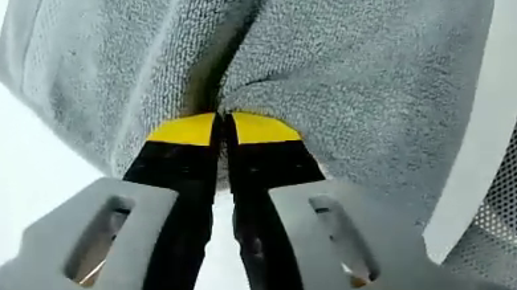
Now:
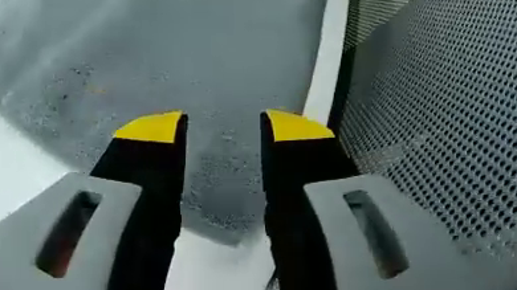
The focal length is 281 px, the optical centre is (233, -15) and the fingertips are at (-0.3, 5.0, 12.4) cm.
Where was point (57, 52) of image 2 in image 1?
[152, 58]
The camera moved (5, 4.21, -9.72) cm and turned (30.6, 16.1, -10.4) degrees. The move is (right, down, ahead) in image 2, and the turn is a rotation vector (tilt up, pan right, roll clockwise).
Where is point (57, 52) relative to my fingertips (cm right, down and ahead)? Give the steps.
Same point in image 1: (152, 58)
Lens distortion: noticeable, but triangulation still works here
With the camera's turn undone = (152, 58) rotated by (-30.6, -16.1, 10.4) degrees = (-40, 266)
Parallax in y = 266 - 52 = 214 px
Pixels from centre = 266 - (-15) = 281 px
Depth = (focal length * move down - pixels from centre * move ahead) / parallax = (281 * 4.21 - 281 * (-9.72)) / 214 = (1183.01 - (-2731.32)) / 214 = 3914.33 / 214 = 18.3 cm
Right of the camera ~ -13.6 cm
Down from the camera ~ 5.2 cm
From the fingertips = (right, down, depth) - fingertips = (-13.6, 5.2, 18.3) - (-0.3, 5.0, 12.4) = (-13.3, 0.2, 5.9) cm
If I closed now, would that point be between the fingertips? no
